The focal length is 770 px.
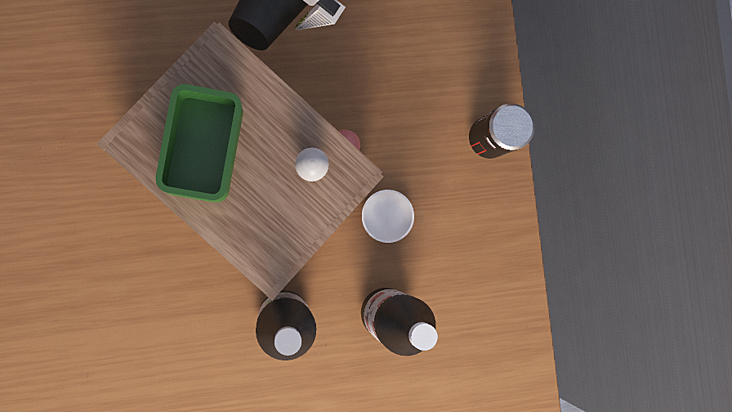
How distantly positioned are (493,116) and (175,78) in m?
0.438

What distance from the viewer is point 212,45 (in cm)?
92.7

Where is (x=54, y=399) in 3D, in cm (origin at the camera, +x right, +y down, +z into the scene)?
(-44.8, 27.8, 110.7)

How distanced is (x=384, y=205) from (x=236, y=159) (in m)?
0.314

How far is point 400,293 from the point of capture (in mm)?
1033

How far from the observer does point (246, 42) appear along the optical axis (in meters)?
1.053

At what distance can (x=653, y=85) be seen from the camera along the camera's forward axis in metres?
1.246

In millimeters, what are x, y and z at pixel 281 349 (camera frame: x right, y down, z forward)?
(-93, 159, 852)

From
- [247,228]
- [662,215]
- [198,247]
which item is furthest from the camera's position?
[662,215]

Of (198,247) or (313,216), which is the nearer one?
(313,216)

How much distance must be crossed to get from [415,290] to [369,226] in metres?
0.121

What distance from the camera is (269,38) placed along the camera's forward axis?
40.21 inches

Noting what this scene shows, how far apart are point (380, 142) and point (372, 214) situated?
111 mm

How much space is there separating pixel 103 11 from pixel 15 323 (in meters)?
0.472

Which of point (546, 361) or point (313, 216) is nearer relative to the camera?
point (313, 216)

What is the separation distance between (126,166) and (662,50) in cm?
82.8

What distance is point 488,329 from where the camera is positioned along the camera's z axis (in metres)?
1.188

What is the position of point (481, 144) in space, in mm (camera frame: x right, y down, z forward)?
(171, -91, 1140)

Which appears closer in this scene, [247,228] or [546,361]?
[247,228]

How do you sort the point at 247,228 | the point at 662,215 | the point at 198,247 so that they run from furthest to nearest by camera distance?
1. the point at 662,215
2. the point at 198,247
3. the point at 247,228

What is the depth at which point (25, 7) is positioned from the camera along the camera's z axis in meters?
1.127

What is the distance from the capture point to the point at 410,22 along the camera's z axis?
1196 millimetres

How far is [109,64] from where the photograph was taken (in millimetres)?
1138
